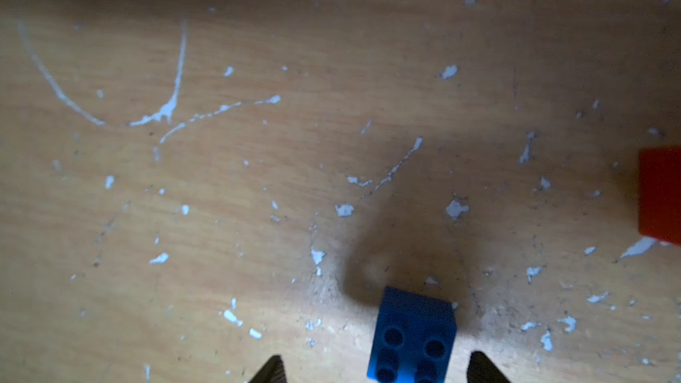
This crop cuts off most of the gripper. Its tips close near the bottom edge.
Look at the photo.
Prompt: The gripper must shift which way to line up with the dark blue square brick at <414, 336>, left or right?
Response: right

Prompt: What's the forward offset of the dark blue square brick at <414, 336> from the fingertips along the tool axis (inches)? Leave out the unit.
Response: 0.5

